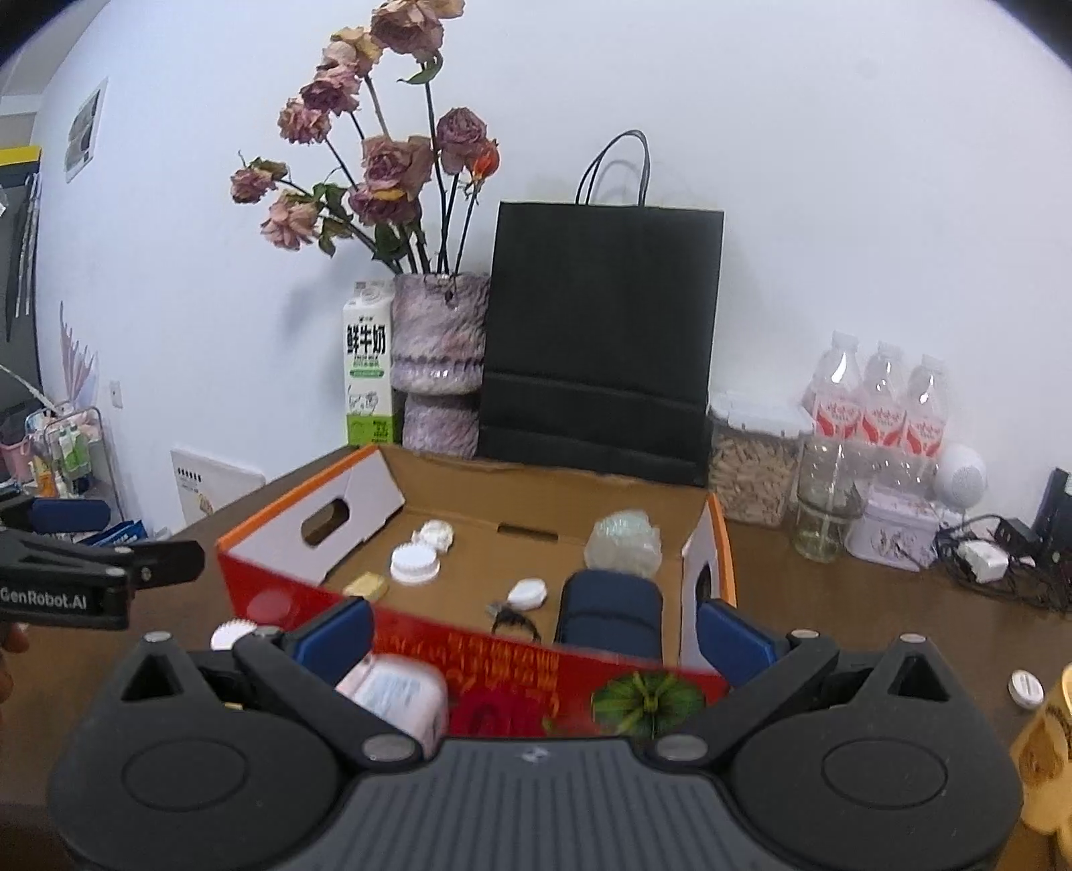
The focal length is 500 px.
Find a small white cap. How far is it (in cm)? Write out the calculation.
Position in the image: (415, 563)
Opposite edges: (390, 563), (439, 563)
Span in the image = 439 - 390 = 49 px
Real span ≈ 4.0 cm
Distance from the camera = focal length * real span / span in the image = 500 * 4.0 / 49 = 40.8 cm
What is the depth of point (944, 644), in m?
0.316
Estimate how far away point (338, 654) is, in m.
0.104
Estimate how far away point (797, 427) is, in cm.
46.2
